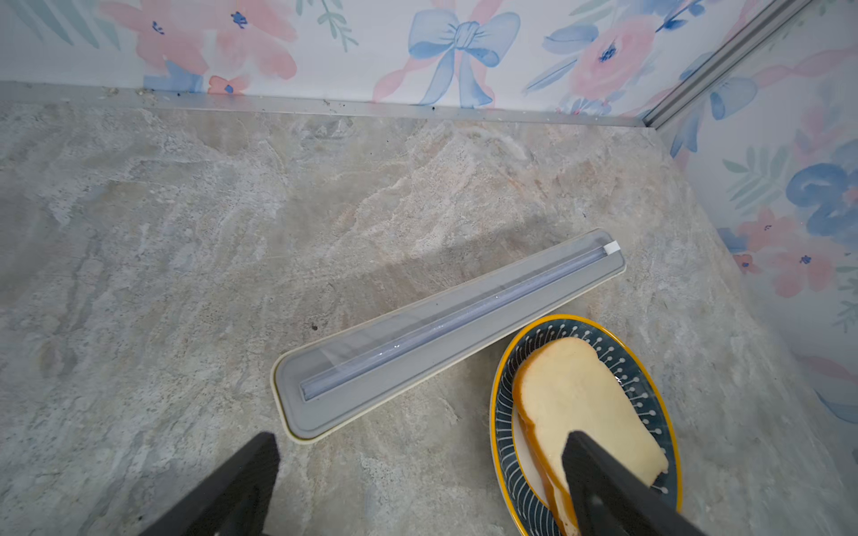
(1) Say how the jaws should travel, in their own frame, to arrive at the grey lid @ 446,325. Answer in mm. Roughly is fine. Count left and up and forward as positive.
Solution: -18, -49, 125
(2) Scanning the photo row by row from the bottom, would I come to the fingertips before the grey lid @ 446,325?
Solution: yes
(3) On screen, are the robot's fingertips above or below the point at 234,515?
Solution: above
